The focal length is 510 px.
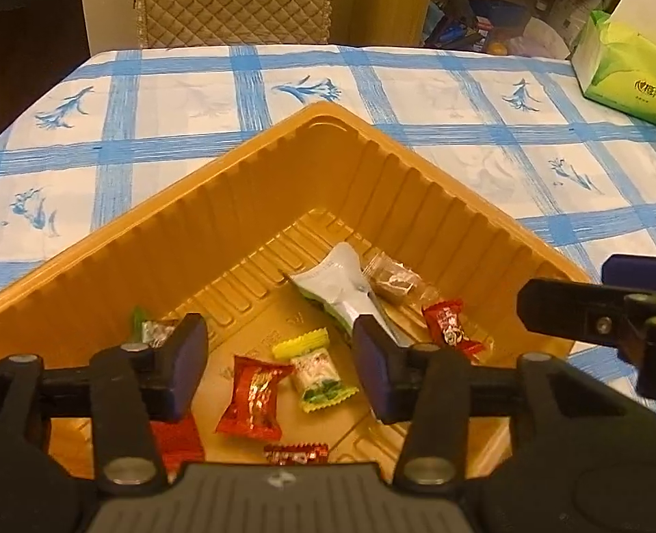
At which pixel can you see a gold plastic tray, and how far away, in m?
(130,247), 0.247 m

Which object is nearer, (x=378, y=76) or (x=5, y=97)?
(x=378, y=76)

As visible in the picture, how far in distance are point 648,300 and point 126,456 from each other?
0.132 meters

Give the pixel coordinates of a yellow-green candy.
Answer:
(315, 370)

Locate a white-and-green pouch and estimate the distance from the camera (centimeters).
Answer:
(343, 291), 29.3 centimeters

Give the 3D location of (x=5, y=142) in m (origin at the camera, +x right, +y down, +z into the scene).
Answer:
(-0.263, -0.095, 0.348)

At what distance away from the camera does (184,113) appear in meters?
0.396

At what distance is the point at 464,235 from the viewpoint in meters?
0.295

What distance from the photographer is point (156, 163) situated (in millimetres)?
359

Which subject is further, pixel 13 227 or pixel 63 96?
pixel 63 96

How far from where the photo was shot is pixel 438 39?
977 millimetres

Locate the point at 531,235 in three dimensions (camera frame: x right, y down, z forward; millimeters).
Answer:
(117, -15, 277)

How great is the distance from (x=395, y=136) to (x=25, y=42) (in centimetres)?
198.1

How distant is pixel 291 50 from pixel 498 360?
354 millimetres

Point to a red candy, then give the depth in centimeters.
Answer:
[251, 395], 24.9 centimeters

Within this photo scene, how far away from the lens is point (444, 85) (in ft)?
1.554

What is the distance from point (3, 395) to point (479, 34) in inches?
42.96

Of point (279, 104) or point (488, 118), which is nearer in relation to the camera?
point (279, 104)

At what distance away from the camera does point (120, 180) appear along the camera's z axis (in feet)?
1.127

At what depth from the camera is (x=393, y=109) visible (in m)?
0.437

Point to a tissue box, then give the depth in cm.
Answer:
[636,76], 46.7 cm

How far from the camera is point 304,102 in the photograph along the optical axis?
1.395 feet

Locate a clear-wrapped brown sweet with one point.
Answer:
(393, 279)
